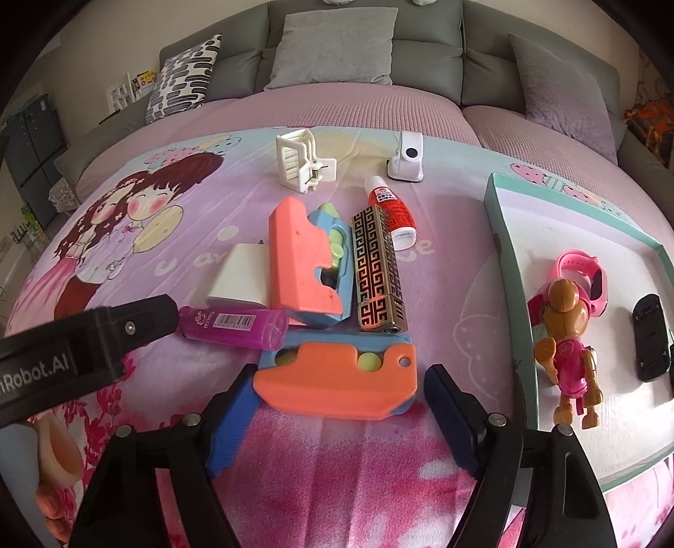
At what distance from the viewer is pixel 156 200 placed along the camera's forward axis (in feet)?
0.769

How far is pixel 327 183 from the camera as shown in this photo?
22.0 cm

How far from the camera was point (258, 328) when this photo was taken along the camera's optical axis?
0.109 meters

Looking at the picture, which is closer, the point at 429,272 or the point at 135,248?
the point at 429,272

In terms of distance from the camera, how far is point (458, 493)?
8.2cm

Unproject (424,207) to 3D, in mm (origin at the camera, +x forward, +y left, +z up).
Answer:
(194, -68, 74)

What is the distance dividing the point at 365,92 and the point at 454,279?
0.577m

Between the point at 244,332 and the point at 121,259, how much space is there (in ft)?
0.654

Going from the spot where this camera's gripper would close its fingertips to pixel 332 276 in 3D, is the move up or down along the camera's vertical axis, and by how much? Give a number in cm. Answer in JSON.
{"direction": "up", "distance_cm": 4.8}

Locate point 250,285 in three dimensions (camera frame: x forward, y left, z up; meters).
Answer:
(0.130, 0.048, 0.007)

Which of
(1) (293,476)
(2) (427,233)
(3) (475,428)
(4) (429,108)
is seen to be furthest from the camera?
(4) (429,108)

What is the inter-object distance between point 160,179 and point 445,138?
43.7cm

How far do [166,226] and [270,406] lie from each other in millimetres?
206

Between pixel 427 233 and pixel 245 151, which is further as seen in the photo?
pixel 245 151

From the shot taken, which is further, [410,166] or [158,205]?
[158,205]

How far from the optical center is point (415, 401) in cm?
11.1

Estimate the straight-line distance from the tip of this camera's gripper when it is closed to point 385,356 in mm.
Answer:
30

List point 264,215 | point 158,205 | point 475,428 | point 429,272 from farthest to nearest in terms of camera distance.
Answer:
point 158,205 → point 264,215 → point 429,272 → point 475,428

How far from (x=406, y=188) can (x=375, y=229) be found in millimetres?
96

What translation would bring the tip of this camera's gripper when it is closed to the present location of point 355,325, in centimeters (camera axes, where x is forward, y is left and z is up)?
(0.8, -0.6, 2.2)

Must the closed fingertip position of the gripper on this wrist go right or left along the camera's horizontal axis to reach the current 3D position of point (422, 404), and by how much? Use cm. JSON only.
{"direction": "right", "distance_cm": 3.7}

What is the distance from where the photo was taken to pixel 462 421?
73 mm

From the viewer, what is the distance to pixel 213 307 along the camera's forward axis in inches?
5.13

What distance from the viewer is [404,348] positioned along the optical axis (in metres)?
0.109

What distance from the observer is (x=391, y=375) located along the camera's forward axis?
0.101 metres

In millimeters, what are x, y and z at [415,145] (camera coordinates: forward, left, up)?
(186, -63, 129)

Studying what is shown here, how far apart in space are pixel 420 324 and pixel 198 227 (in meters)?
0.195
